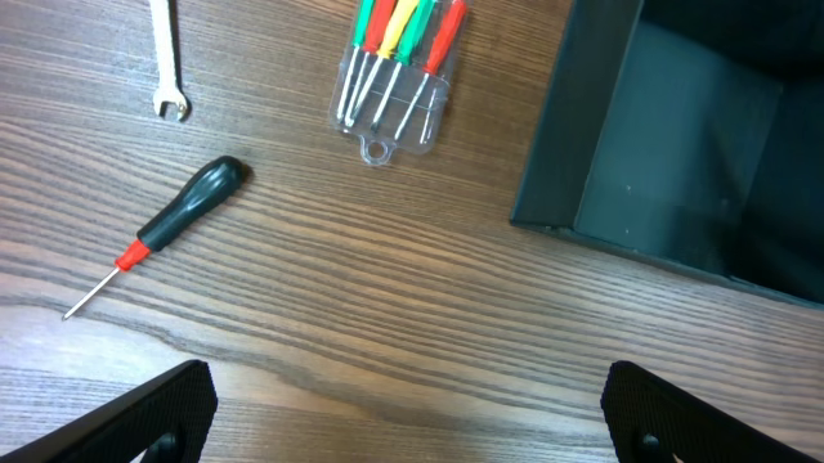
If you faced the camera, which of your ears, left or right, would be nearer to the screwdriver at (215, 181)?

right

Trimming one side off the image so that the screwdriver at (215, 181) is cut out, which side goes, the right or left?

left

